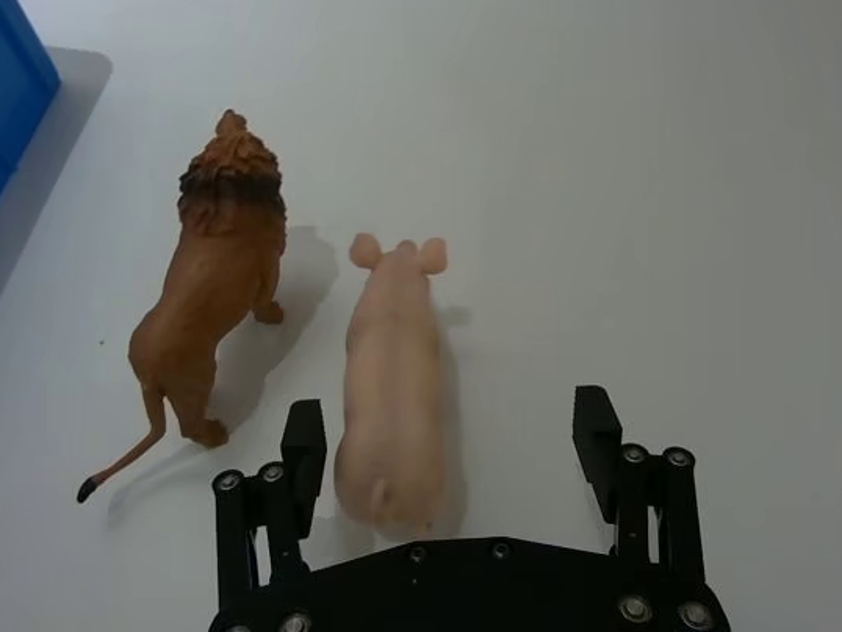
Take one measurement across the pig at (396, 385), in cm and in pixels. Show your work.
Physical size: about 9.2 cm
Edges: (387, 527), (406, 241)
Size in the image = sqrt((406 - 387)^2 + (527 - 241)^2) = 287 px
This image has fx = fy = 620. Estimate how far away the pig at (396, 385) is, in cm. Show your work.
Distance = focal length * physical size / size in the image = 620 * 9.2 / 287 = 19.9 cm
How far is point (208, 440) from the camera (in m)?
0.202
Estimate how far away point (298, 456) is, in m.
0.152
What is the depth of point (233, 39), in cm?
31.7
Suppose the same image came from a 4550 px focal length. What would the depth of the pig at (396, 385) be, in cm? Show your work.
Distance = focal length * physical size / size in the image = 4550 * 9.2 / 287 = 145.9 cm
